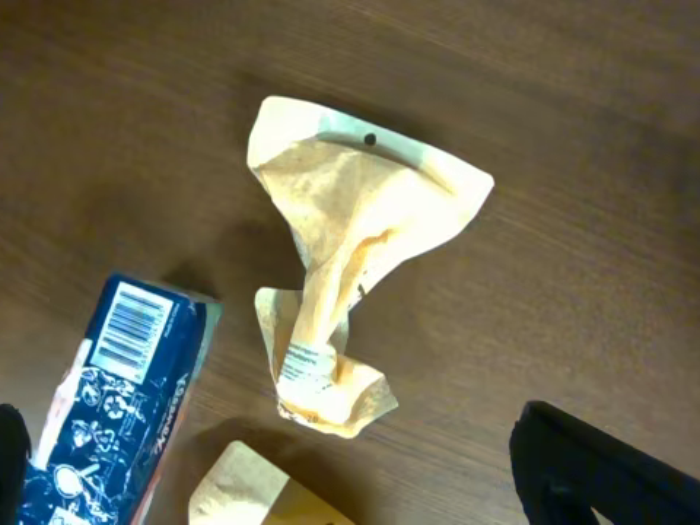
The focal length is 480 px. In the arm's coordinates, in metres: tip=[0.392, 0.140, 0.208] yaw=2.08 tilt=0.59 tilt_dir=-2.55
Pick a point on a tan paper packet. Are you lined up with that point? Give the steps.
Tan paper packet: pixel (375, 196)
Where the gripper would land: (297, 369)
Gap right in the picture ≈ 0.043 m
Gap up in the picture ≈ 0.095 m
Picture right, in the arm's axes = (cos(yaw), sin(yaw)) = (cos(2.08), sin(2.08)) = (-0.487, 0.873)
Picture up, in the arm's axes = (-sin(yaw), cos(yaw)) = (-0.873, -0.487)
Move = gap right · picture right + gap up · picture up = 0.043 · (-0.487, 0.873) + 0.095 · (-0.873, -0.487) = (-0.104, -0.009) m
Target = tip + move = (0.392, 0.140) + (-0.104, -0.009) = (0.288, 0.131) m
Length of the move = √((-0.104)² + (-0.009)²) = 0.104 m
Lined up (within 0.02 m)? 0.104 ≥ 0.02, so no
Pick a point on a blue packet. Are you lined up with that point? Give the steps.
Blue packet: pixel (118, 400)
Where the gripper would land: (297, 369)
Gap right in the picture ≈ -0.091 m
Gap up in the picture ≈ -0.018 m
Picture right, in the arm's axes = (cos(yaw), sin(yaw)) = (cos(2.08), sin(2.08)) = (-0.487, 0.873)
Picture up, in the arm's axes = (-sin(yaw), cos(yaw)) = (-0.873, -0.487)
Move = gap right · picture right + gap up · picture up = -0.091 · (-0.487, 0.873) + (-0.018) · (-0.873, -0.487) = (0.060, -0.071) m
Target = tip + move = (0.392, 0.140) + (0.060, -0.071) = (0.452, 0.069) m
Length of the move = √(0.060² + (-0.071)²) = 0.093 m
Lined up (within 0.02 m)? 0.093 ≥ 0.02, so no
